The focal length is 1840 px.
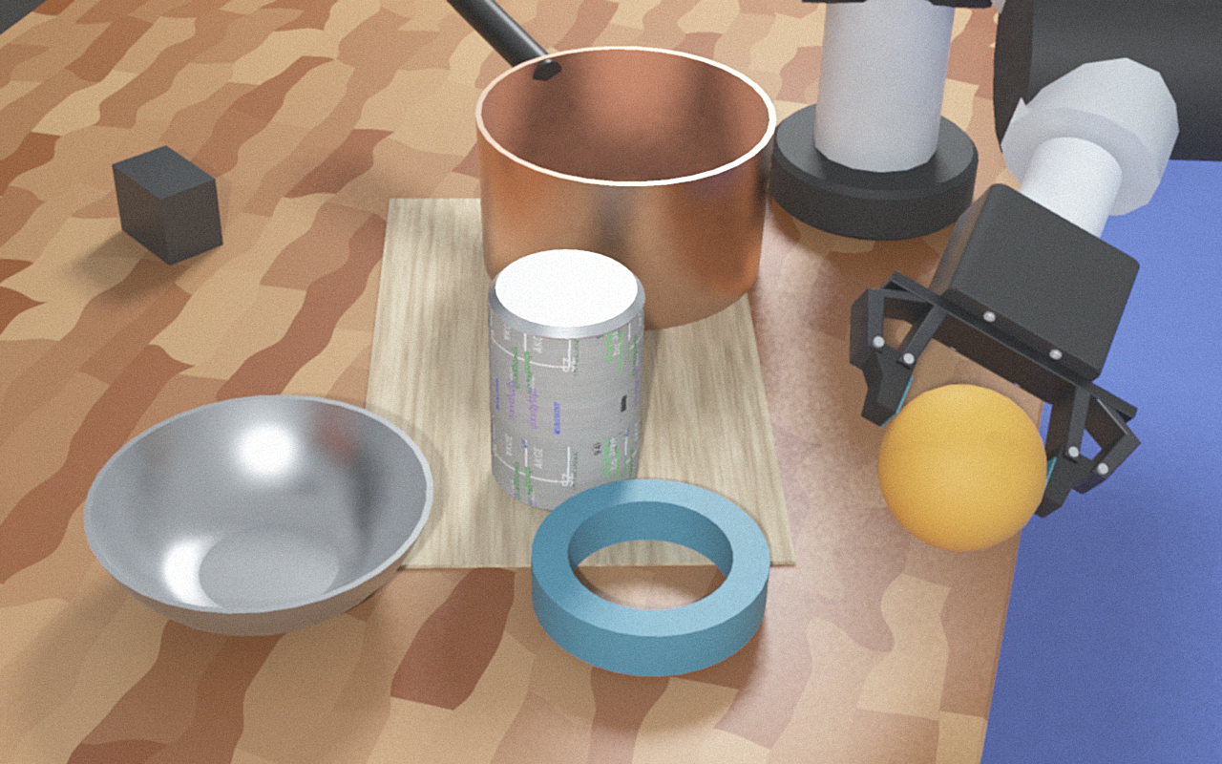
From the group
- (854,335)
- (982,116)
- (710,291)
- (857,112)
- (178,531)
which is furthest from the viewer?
(982,116)

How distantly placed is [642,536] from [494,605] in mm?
83

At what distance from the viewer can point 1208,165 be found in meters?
2.930

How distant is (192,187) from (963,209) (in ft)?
1.528

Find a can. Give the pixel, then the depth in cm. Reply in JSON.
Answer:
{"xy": [564, 375], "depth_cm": 85.0}

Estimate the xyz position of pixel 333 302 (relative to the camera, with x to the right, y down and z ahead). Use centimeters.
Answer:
(-15.9, -4.6, 105.6)

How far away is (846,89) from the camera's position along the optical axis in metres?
1.101

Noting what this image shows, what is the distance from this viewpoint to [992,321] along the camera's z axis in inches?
32.03

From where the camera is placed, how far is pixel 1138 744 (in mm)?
1909

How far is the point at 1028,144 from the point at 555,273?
235mm

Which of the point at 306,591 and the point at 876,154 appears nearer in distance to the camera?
the point at 306,591

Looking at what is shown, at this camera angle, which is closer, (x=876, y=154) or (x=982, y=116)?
(x=876, y=154)

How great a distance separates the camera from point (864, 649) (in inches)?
32.76

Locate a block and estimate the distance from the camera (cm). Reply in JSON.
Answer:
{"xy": [168, 204], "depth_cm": 106.4}

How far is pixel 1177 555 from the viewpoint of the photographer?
2155 millimetres

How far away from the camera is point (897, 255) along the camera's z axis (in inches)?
43.71

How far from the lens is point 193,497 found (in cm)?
88.3

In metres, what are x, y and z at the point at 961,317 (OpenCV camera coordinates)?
(0.155, -0.028, 0.813)

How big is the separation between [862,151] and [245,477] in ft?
1.438
